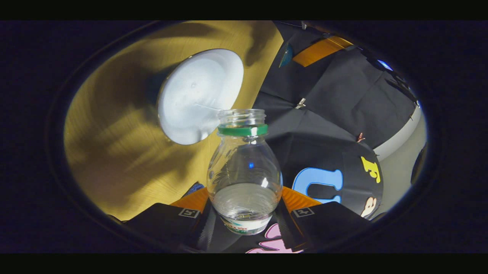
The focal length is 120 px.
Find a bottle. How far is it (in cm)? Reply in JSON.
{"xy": [244, 171], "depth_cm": 8.4}
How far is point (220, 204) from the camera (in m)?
0.087
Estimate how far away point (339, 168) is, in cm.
48.9
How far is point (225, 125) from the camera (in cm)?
8.5
